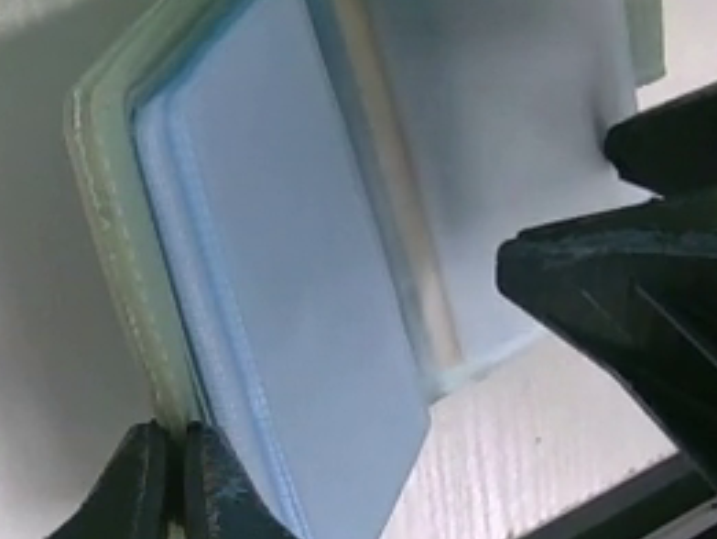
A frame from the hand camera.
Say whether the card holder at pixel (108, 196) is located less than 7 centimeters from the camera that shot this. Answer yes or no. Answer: no
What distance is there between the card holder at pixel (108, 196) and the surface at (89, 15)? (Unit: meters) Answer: 0.051
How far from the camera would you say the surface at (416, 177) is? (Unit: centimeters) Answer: 20.1
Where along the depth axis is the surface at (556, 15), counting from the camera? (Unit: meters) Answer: 0.214
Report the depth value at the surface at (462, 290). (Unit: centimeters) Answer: 21.4
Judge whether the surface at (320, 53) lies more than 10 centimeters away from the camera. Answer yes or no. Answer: yes
